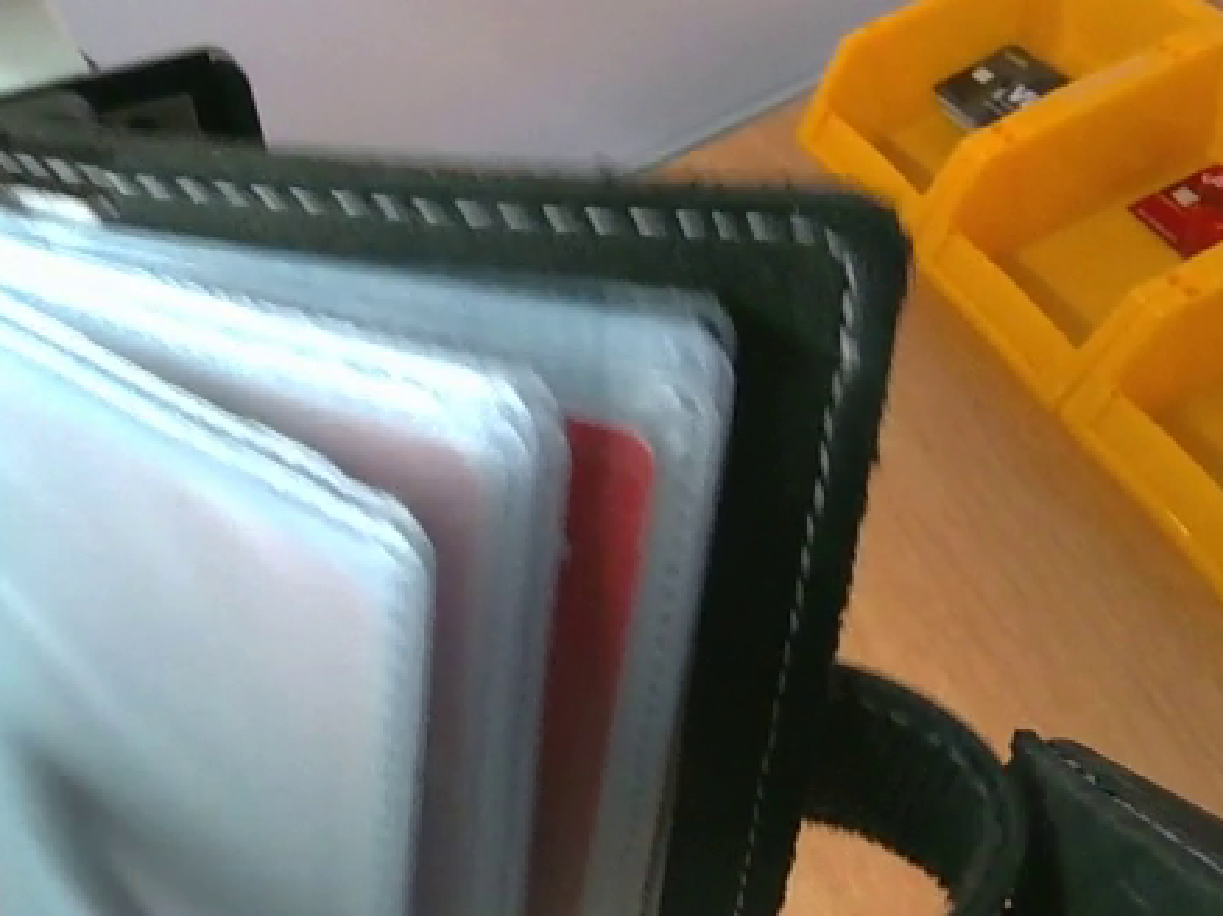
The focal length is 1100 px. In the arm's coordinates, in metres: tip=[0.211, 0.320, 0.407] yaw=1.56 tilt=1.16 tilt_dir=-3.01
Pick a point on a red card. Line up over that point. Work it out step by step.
Red card: pixel (601, 671)
Spot straight below the gripper: (488, 799)
Offset right in the image ≈ 0.016 m
Offset up in the image ≈ -0.002 m
Image right, in the arm's axes = (cos(yaw), sin(yaw)) = (cos(1.56), sin(1.56)) = (0.011, 1.000)
Image up, in the arm's axes = (-sin(yaw), cos(yaw)) = (-1.000, 0.011)
Move = offset right × image right + offset up × image up = 0.016 × (0.011, 1.000) + (-0.002) × (-1.000, 0.011) = (0.002, 0.016) m
New position = tip + move = (0.211, 0.320) + (0.002, 0.016) = (0.213, 0.336) m
Length of the move = √(0.002² + 0.016²) = 0.016 m
Already lined up (within 0.02 m)? 0.016 < 0.02, so yes
